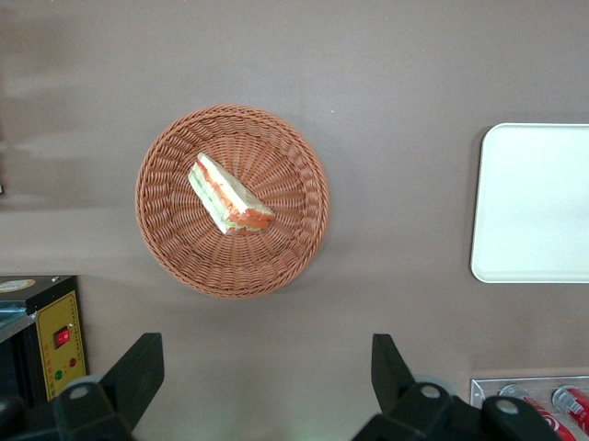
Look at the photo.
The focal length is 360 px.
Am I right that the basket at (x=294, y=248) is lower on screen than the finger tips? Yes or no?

No

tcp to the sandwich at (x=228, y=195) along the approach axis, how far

331 mm

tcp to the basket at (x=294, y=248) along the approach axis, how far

410 mm

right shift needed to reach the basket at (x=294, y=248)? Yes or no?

Yes

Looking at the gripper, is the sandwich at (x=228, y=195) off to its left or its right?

Left

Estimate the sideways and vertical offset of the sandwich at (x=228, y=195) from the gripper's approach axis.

78 mm left / 39 mm up

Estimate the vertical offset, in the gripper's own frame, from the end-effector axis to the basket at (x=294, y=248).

54 mm down

